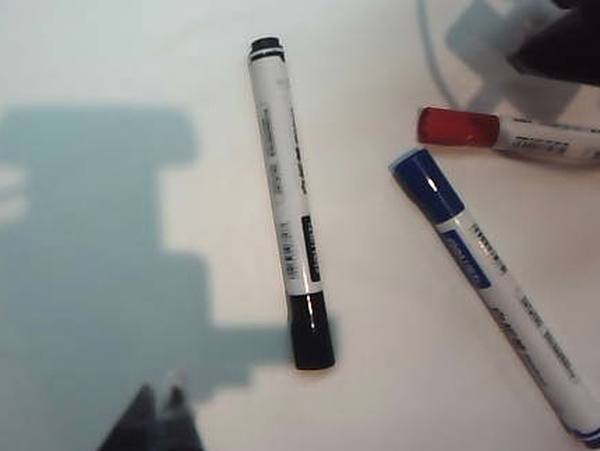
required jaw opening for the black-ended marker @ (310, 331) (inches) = 0.6
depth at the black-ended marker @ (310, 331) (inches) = 10.5
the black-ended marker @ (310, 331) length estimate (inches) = 5.6
